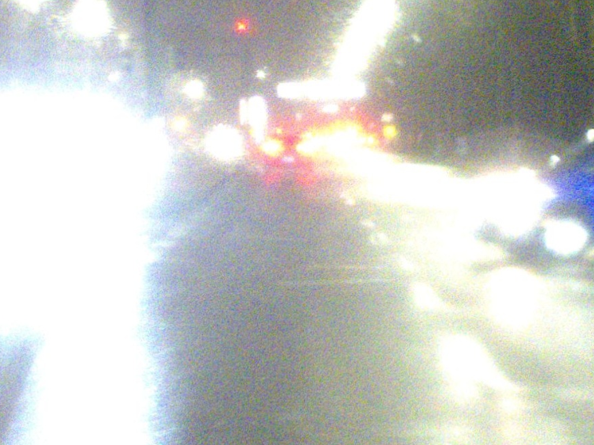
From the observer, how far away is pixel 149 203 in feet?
139

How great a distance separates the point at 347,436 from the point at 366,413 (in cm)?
92

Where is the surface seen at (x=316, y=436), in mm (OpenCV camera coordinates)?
(99, 1108, 12205)

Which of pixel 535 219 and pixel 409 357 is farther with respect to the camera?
pixel 535 219

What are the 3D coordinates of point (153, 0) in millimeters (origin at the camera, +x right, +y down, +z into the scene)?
(-2590, -3981, 42120)

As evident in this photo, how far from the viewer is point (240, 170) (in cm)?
4229

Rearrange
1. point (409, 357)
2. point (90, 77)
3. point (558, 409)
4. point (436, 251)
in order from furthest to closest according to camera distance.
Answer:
point (90, 77)
point (436, 251)
point (409, 357)
point (558, 409)

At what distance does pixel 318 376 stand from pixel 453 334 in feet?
12.3

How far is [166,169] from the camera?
42.3m

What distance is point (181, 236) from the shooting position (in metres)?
42.3

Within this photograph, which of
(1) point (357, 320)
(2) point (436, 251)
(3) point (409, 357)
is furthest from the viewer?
(2) point (436, 251)

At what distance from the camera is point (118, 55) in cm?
4214

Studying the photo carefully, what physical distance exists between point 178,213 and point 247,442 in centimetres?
3054

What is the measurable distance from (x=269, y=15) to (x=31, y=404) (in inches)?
1140

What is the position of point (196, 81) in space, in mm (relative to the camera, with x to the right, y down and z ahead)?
(-1821, -2540, 42229)

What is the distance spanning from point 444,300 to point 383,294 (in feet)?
2.94

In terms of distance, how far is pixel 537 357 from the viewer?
16.3 meters

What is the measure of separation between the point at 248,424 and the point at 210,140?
29753 millimetres

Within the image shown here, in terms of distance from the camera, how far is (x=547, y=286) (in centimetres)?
2243

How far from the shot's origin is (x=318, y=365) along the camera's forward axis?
15863 millimetres

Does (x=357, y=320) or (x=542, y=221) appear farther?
(x=542, y=221)

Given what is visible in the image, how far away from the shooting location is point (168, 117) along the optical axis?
139ft

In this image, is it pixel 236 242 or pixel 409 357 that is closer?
pixel 409 357
